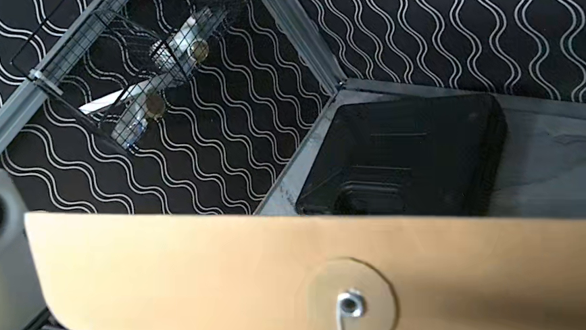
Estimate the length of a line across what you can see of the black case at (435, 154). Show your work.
Real size: about 23.4 cm
Endpoints: (318, 154), (499, 154)
Apparent size = 499 - 318 = 181 px
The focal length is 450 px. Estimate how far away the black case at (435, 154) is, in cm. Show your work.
Depth = focal length * real size / apparent size = 450 * 23.4 / 181 = 58.2 cm
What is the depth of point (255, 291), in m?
0.129
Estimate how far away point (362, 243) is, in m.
0.111
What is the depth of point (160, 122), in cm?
72.4
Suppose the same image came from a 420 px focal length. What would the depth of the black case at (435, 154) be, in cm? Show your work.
Depth = focal length * real size / apparent size = 420 * 23.4 / 181 = 54.3 cm
